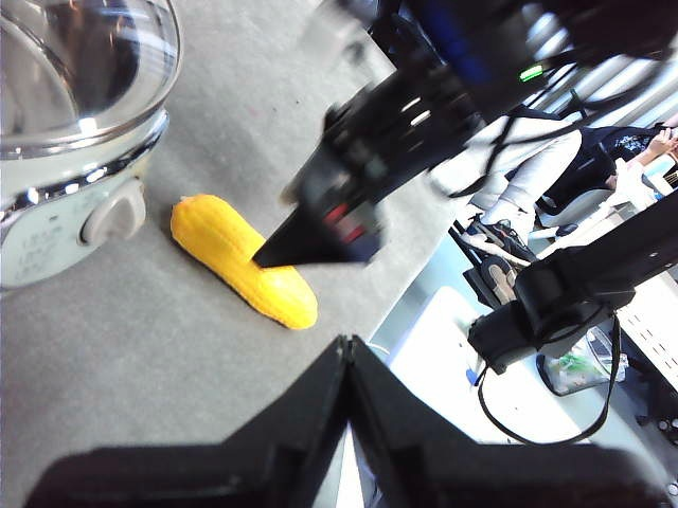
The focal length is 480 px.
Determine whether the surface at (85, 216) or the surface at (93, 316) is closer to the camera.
surface at (85, 216)
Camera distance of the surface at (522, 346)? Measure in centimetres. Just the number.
50.1
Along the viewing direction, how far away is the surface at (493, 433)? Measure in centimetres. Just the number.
48.8
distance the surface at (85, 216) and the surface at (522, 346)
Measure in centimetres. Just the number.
42.9
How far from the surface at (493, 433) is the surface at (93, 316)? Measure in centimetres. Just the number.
38.6
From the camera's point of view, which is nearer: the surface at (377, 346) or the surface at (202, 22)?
surface at (377, 346)
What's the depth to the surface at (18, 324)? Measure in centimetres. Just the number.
26.2
